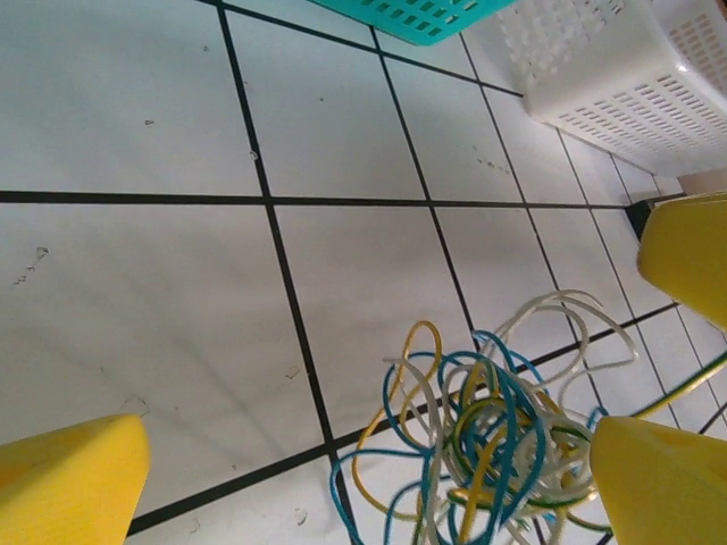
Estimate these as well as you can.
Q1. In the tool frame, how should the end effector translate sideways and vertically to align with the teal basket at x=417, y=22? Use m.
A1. right: 0.030 and up: 0.089

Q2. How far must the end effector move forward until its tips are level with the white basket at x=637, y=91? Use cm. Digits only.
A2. 26.7

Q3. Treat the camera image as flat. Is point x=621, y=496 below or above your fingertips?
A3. Below.

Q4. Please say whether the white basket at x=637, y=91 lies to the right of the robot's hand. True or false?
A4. True.

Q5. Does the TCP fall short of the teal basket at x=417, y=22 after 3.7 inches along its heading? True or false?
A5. True.

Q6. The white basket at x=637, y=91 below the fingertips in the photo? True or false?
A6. False.

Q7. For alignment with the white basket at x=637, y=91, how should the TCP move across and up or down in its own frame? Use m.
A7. right: 0.190 and up: 0.049

